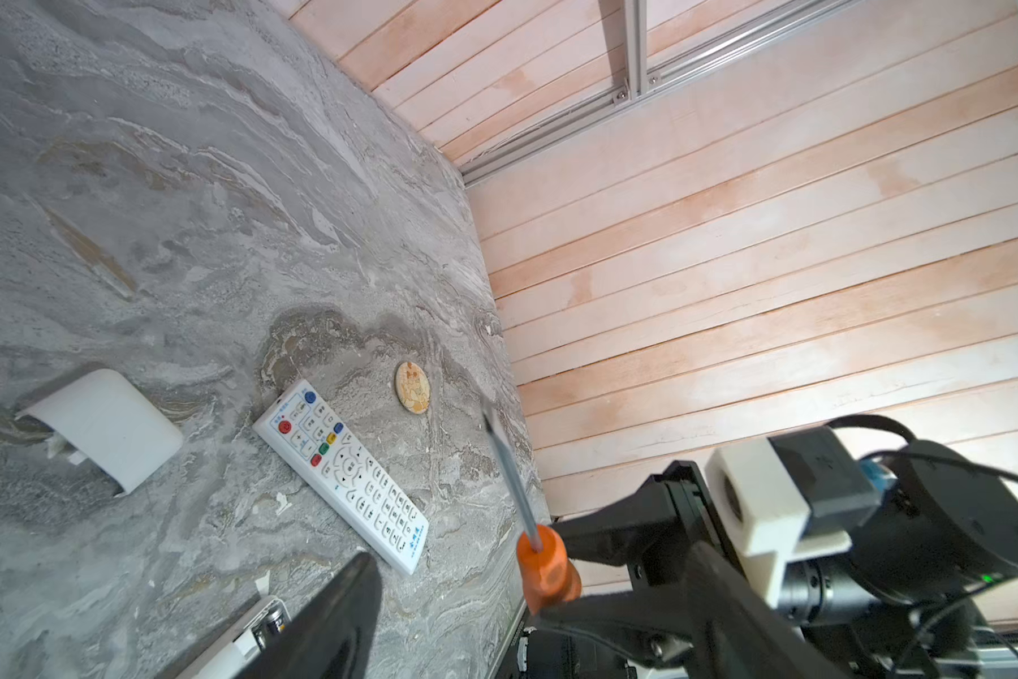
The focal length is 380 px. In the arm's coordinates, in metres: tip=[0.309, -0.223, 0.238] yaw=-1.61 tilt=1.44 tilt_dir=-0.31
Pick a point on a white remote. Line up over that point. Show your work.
White remote: at (303, 430)
Spot straight below the gripper: (45, 661)
Error right in the picture ≈ 0.049 m
Error up in the picture ≈ 0.134 m
Picture right, in the arm's axes = (cos(yaw), sin(yaw)) = (cos(-1.61), sin(-1.61)) = (-0.039, -0.999)
Picture up, in the arm's axes = (-sin(yaw), cos(yaw)) = (0.999, -0.039)
Move = error right × picture right + error up × picture up = 0.049 × (-0.039, -0.999) + 0.134 × (0.999, -0.039) = (0.132, -0.054) m
Goal = tip + move = (0.309, -0.223) + (0.132, -0.054) = (0.441, -0.277) m
Distance to move = √(0.132² + (-0.054)²) = 0.143 m
Lined up before the move (within 0.02 m)? 0.143 ≥ 0.02, so no
